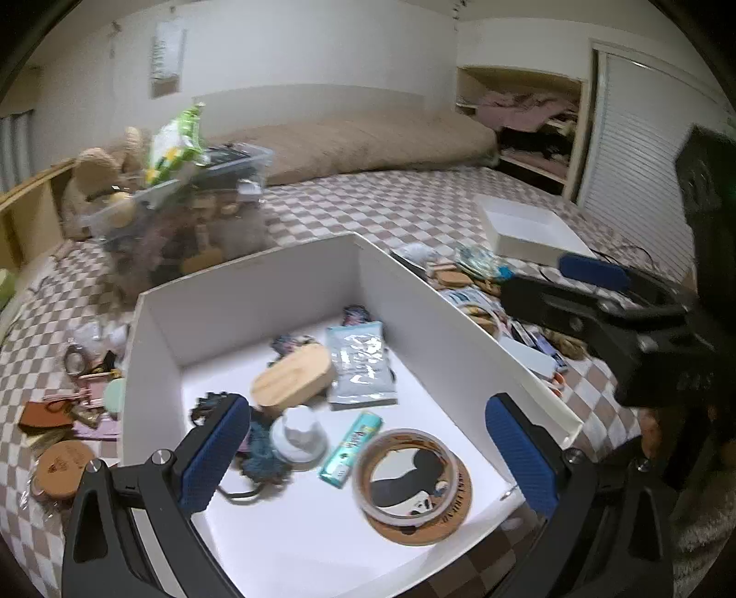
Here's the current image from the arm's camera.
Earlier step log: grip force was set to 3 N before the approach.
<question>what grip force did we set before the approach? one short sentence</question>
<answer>The grip force was set to 3 N.</answer>
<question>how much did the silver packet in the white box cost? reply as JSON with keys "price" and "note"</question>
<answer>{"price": null, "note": "can't tell the price from the photo"}</answer>
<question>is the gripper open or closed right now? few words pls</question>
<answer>Open, holding nothing</answer>
<question>How much distance lies between the wooden oval block at (292, 380) and the white open box at (258, 281), point to point? Tell me briefly.</question>
<answer>Around 11.8 centimeters.</answer>
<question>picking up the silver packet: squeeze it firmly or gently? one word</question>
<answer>Gently</answer>
